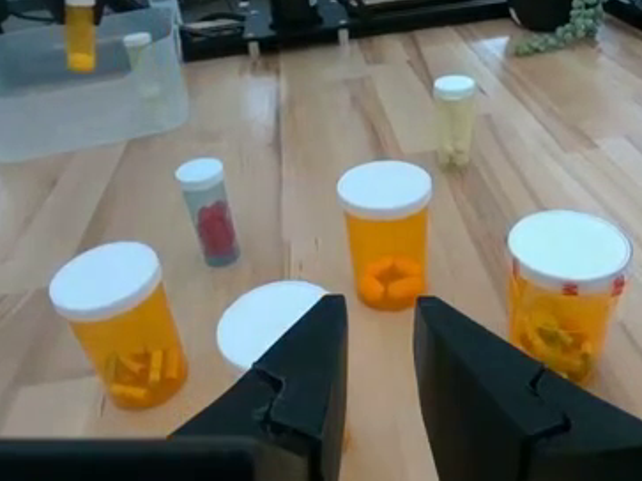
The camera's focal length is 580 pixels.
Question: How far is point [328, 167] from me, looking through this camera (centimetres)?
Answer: 43.9

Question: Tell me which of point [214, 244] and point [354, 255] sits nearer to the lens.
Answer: point [354, 255]

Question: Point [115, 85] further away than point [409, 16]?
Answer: no

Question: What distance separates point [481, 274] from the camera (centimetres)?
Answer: 31.4

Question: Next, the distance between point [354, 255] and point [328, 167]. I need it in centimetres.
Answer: 16.1

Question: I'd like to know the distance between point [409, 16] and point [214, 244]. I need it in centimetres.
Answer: 48.1

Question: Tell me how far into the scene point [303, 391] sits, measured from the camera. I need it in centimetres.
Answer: 6.9

